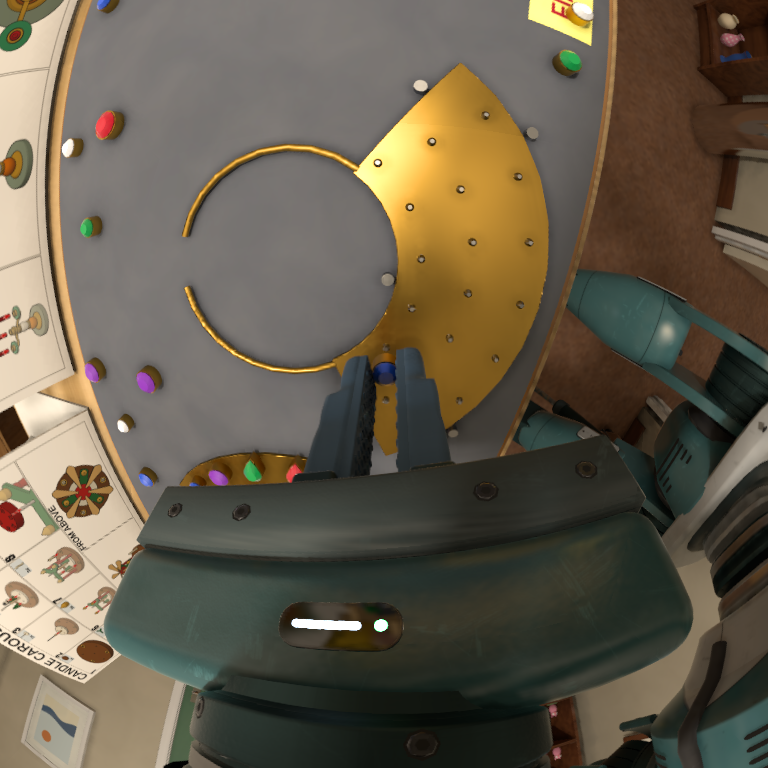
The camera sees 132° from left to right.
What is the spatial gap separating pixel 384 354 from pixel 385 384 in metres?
0.014

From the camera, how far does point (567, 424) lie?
508mm

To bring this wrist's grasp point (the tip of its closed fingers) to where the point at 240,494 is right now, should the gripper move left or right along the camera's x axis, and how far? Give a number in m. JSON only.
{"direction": "left", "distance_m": 0.034}

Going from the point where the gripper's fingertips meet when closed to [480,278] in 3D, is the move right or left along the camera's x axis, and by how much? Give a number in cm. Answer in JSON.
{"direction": "right", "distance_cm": 4.7}

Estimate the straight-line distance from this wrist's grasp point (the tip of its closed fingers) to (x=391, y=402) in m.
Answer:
0.044

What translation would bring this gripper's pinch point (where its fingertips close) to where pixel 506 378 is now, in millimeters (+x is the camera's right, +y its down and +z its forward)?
(71, 3, 33)

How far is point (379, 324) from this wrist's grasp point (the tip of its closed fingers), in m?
0.029

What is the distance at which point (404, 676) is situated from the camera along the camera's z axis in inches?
1.24

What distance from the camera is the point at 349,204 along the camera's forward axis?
139 mm

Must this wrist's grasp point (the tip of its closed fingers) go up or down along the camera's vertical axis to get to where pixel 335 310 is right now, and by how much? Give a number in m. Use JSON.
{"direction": "up", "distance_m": 0.032}

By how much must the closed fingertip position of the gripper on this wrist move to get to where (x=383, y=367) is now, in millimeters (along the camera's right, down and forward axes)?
(-1, -1, -7)

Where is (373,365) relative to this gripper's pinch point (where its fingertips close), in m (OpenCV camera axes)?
(-0.006, -0.002, -0.003)

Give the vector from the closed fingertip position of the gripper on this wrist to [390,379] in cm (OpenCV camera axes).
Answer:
(0.2, 0.4, -0.6)

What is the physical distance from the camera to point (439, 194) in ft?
0.436

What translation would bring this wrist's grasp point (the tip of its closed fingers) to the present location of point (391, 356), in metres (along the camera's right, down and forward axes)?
(0.002, -0.006, -0.001)

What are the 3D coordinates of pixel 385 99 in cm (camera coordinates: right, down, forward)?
(0.1, -12.8, 11.1)

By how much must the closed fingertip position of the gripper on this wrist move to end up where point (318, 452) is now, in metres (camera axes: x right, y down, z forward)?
(-0.020, 0.026, -0.057)

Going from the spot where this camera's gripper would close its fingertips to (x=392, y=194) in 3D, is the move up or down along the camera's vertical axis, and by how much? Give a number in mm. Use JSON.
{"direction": "up", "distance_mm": 80}
